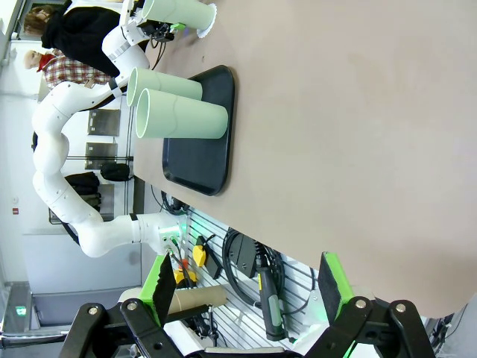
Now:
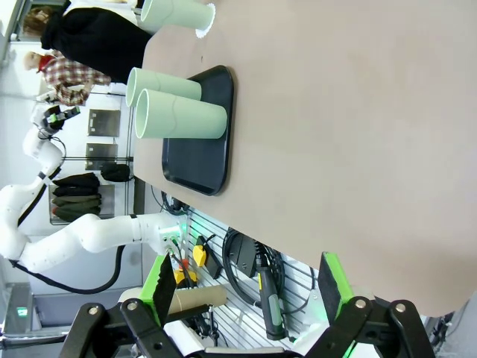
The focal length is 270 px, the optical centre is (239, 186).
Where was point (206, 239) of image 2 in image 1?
[205, 239]
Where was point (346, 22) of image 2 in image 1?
[348, 23]
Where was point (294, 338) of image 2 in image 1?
[294, 339]
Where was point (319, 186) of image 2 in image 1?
[320, 186]
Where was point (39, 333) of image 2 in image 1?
[38, 332]
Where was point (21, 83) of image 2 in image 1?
[22, 82]
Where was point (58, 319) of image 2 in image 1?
[57, 318]
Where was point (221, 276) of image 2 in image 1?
[221, 276]
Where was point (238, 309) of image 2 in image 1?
[237, 310]
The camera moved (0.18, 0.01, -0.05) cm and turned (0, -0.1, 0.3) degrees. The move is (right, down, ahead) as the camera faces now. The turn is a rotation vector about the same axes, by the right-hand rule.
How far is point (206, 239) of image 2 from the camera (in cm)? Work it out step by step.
Same point in image 1: (205, 239)
Lens distortion: small
Corrected for the turn = (205, 239) rotated by (0, 0.1, -0.3) degrees = (206, 239)
Parallax in x = 206 − 206 = 0 px, too small to triangulate
Estimated depth ≈ 87.3 cm
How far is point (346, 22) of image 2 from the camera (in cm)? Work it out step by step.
Same point in image 1: (348, 23)
Lens distortion: too large to triangulate
Estimated depth ≈ 28.4 cm
